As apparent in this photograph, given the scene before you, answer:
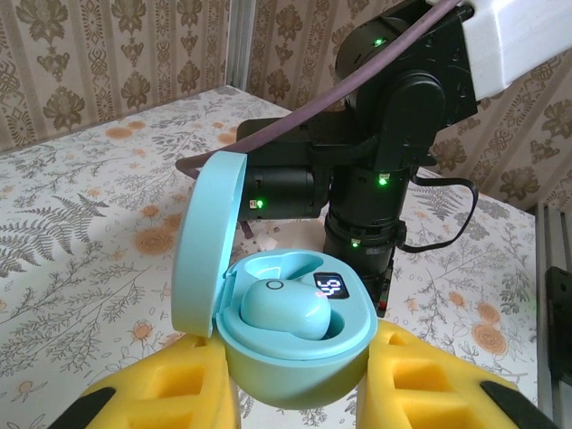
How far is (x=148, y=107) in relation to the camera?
0.719 m

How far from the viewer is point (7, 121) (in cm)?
51.0

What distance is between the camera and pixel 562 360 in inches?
14.81

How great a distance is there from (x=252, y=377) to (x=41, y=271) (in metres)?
0.372

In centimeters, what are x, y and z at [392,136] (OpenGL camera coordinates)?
(6.1, 4.5, -20.3)

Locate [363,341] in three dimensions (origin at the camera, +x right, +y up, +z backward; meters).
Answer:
(0.017, -0.027, -0.075)

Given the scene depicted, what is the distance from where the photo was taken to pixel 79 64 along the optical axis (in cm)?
56.2

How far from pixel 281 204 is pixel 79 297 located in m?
0.238

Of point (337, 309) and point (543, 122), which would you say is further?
point (543, 122)

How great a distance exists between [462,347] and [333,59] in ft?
2.014

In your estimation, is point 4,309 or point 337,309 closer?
point 337,309

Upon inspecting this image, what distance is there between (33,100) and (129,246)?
0.313 metres

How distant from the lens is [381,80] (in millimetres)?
191

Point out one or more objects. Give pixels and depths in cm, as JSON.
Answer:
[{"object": "charging case", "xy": [296, 365], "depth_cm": 6.9}]

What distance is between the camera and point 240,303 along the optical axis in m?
0.085

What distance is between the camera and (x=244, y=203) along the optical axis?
0.239m

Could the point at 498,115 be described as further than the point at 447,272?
Yes

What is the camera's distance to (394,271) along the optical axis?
1.470 ft
